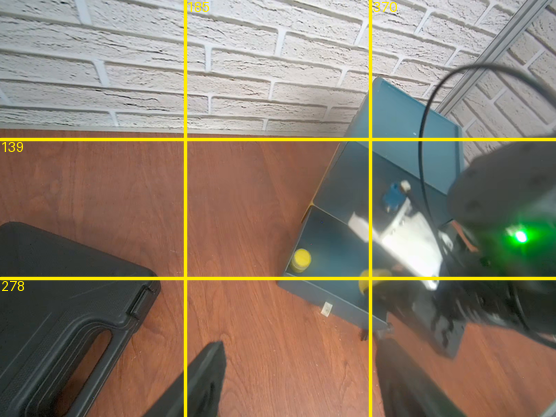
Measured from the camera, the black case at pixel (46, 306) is 26.0 centimetres away.
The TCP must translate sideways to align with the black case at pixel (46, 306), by 28.7 centimetres left.
